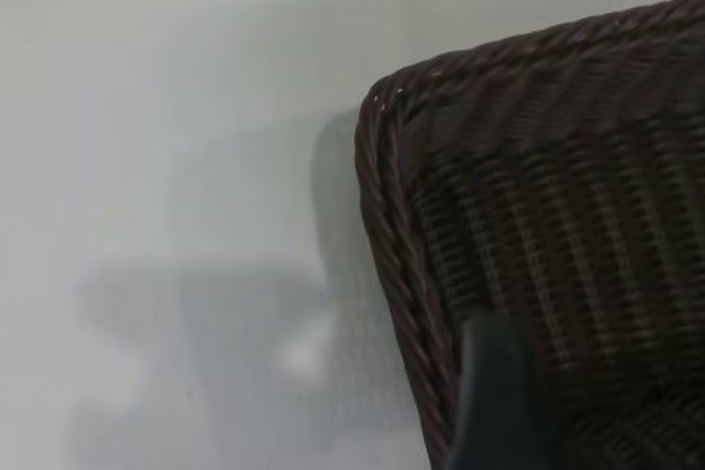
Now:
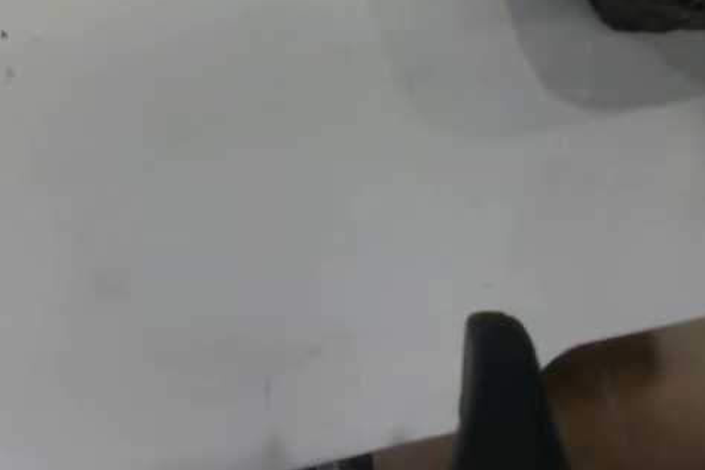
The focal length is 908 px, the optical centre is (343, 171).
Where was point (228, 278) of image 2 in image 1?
out of view
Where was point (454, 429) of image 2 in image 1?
on the gripper
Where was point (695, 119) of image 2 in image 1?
out of view
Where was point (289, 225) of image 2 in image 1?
out of view
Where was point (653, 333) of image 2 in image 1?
out of view
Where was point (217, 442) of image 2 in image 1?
out of view
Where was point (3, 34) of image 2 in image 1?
out of view
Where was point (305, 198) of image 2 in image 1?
out of view
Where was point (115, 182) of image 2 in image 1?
out of view
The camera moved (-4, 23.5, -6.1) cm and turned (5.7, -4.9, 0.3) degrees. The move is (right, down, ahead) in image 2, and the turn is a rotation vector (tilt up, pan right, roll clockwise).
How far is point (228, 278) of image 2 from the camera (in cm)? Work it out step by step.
In image 1: out of view, so can't triangulate
Depth by eye ≈ 41.5 cm
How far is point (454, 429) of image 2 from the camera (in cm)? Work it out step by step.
In image 1: it moves with the camera, so can't triangulate
Depth by eye ≈ 9.6 cm
